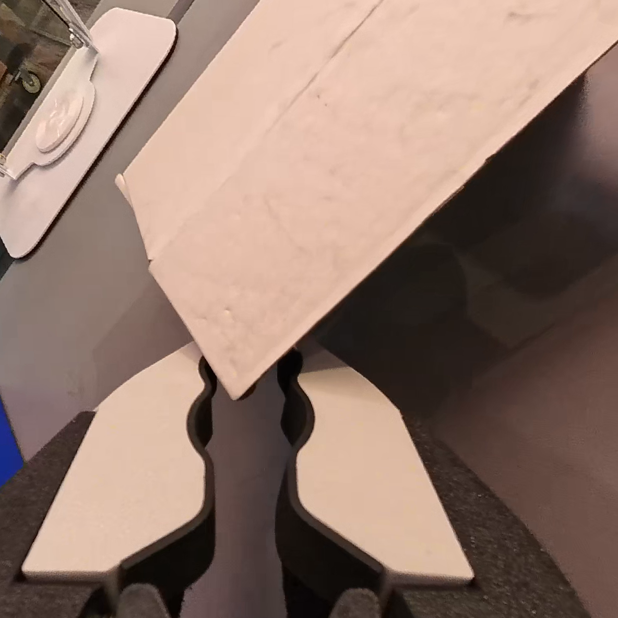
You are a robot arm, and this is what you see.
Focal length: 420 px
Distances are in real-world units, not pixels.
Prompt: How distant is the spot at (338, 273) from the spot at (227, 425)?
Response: 111mm

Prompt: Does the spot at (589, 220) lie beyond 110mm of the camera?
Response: yes

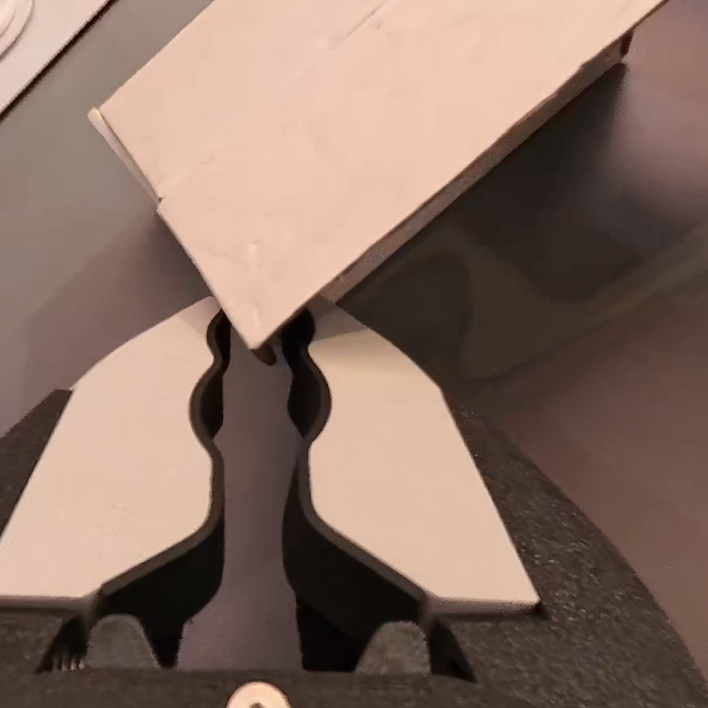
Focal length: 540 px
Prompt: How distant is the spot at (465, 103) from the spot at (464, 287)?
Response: 86mm

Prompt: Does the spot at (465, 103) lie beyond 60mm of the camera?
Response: yes

